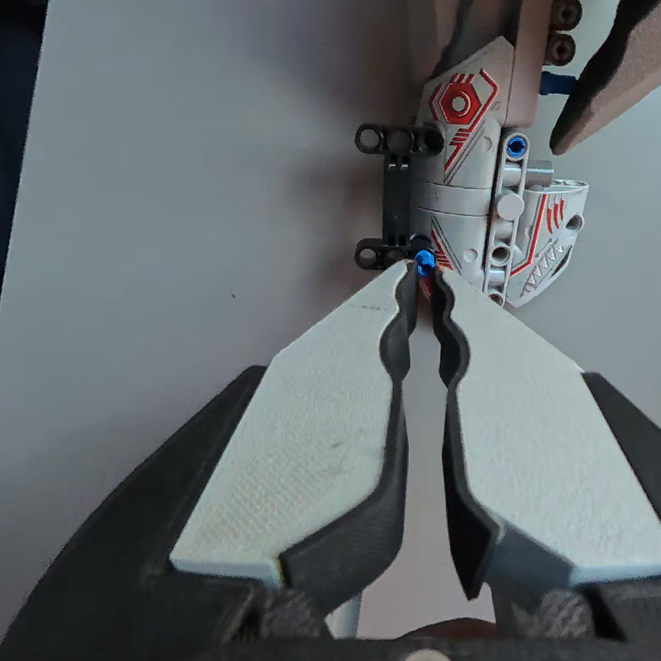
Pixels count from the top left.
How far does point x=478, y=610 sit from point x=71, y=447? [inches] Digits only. 6.6
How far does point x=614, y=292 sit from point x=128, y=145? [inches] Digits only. 6.4
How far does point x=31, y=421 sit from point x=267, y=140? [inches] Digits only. 5.0
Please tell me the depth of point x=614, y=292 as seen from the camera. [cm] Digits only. 16.6
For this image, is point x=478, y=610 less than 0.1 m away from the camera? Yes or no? no
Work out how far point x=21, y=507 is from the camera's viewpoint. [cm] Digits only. 21.7
